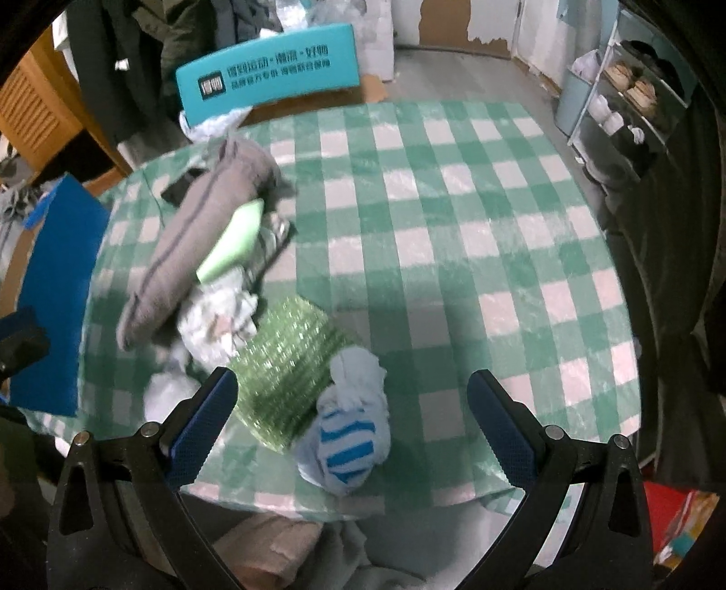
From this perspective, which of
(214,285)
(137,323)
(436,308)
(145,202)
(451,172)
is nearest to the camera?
(137,323)

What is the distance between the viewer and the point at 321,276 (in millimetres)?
238

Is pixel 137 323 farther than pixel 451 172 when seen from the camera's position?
No

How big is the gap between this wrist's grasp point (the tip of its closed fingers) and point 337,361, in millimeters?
50

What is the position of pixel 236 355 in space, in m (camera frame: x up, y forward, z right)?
(-0.047, 0.198, -0.088)

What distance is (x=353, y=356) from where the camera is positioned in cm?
17.6

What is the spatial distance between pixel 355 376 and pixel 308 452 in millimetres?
55

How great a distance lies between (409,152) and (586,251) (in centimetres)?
20.8

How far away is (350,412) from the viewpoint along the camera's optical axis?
142mm

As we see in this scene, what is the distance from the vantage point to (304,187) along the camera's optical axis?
270 millimetres

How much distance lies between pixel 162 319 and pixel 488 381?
20.4 cm

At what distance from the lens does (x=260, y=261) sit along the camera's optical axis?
22.4 centimetres

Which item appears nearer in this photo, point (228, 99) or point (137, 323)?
point (137, 323)

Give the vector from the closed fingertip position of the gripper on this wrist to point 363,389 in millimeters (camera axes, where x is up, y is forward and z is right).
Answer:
(-19, 26, 6)

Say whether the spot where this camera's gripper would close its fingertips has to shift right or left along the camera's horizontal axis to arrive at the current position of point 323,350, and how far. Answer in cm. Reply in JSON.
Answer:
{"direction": "left", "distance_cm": 2.2}

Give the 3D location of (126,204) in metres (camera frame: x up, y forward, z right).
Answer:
(0.123, 0.280, -0.312)

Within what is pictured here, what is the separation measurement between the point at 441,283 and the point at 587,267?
0.490ft

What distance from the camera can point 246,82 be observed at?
380mm

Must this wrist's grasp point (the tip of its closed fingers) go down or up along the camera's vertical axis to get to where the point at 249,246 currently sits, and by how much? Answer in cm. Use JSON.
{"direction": "up", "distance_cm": 7.1}

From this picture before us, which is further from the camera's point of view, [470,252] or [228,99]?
[228,99]

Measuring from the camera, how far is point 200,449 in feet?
0.233

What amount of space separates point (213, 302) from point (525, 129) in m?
0.379

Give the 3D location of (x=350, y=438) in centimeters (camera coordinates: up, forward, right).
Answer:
(-7.5, 13.1, 0.0)

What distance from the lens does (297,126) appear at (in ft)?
0.931

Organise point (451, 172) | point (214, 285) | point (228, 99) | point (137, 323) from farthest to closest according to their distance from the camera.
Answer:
point (228, 99)
point (451, 172)
point (214, 285)
point (137, 323)

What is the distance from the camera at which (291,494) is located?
0.150 meters

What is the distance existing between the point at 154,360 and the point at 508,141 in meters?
0.442
